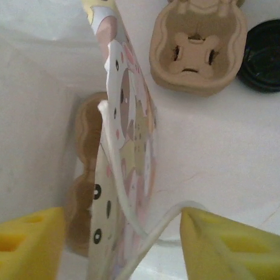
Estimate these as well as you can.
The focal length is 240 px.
In the gripper's forward direction, the gap from the tips to the brown pulp carrier at (197,41) measures 27 centimeters.
In the gripper's forward direction, the gap from the tips to the coffee cup at (278,54) measures 25 centimeters.
The coffee cup at (278,54) is positioned to the gripper's right.
To grasp the brown pulp carrier at (197,41), the jaws have to slide right.
